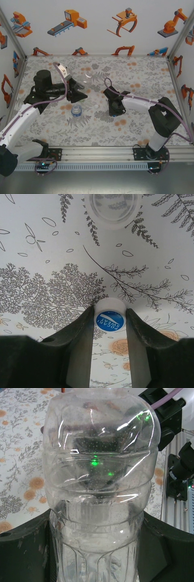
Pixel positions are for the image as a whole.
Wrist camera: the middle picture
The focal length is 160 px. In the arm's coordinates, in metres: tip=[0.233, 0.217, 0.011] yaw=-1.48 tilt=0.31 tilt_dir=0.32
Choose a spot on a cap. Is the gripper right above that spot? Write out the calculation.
Cap: at (109, 319)
Where the gripper would land: (110, 310)
Error right in the picture ~ 0.000 m
Error up in the picture ~ -0.001 m
Picture right, in the arm's axes = (cos(yaw), sin(yaw)) = (cos(-1.48), sin(-1.48)) = (0.091, -0.996)
Picture up, in the arm's axes = (-sin(yaw), cos(yaw)) = (0.996, 0.091)
Move = error right * picture right + error up * picture up = 0.000 * (0.091, -0.996) + (-0.001) * (0.996, 0.091) = (-0.001, 0.000) m
Target = tip + move = (0.233, 0.217) + (-0.001, 0.000) = (0.232, 0.217) m
Distance to move = sqrt((-0.001)**2 + 0.000**2) = 0.001 m
Lined up (within 0.02 m)? 0.001 < 0.02, so yes
